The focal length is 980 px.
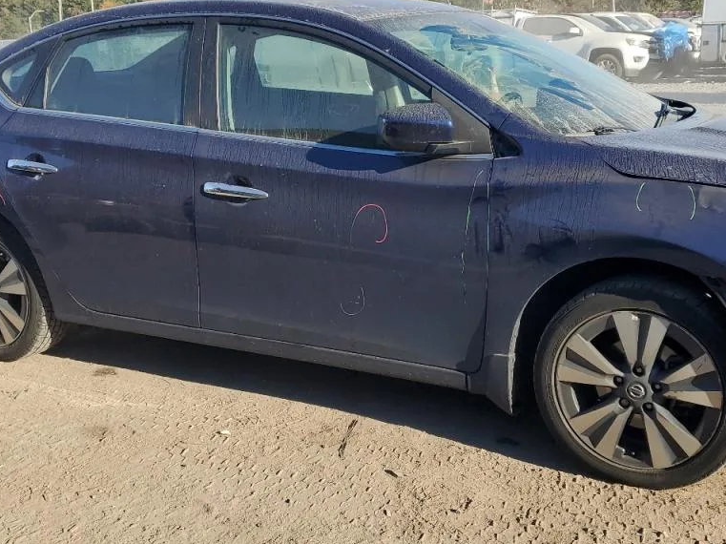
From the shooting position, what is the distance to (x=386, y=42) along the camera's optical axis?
3943 mm

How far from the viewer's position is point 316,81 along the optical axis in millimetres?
4132

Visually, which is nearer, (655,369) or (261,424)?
(655,369)

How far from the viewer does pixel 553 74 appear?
425 centimetres

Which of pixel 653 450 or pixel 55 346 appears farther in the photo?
pixel 55 346

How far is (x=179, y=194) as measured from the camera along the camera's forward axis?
4.27m

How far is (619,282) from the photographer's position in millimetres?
3456

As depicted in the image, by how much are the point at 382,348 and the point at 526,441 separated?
2.32 ft

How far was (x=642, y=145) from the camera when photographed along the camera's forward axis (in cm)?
354

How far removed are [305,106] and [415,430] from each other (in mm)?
1435

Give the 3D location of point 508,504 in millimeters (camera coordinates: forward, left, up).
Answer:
(3498, -522, -829)

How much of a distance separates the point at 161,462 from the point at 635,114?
2447mm

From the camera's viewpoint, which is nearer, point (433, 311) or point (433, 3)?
point (433, 311)

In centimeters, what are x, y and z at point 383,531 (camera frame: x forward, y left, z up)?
(336, -7, -88)

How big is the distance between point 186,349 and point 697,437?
2.86 m

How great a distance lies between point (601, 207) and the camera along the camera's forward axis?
11.2ft

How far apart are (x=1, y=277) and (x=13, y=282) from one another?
0.26 ft

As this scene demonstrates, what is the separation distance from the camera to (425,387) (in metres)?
4.63

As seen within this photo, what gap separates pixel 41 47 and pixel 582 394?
3.13 meters

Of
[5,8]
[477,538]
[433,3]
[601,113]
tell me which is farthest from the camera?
[5,8]

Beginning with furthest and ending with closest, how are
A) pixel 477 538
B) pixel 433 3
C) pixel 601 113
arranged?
pixel 433 3, pixel 601 113, pixel 477 538

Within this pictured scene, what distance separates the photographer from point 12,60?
16.4 feet

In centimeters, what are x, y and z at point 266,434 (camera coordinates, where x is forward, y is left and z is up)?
(416, 40, -68)
